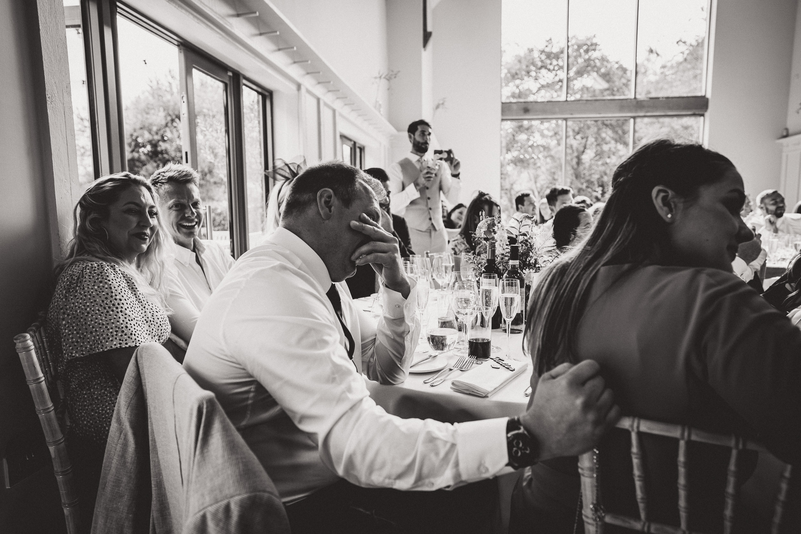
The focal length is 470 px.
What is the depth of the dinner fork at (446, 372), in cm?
159.5
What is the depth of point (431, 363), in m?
1.620
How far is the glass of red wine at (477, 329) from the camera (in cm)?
169.3
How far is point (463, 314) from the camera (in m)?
1.749
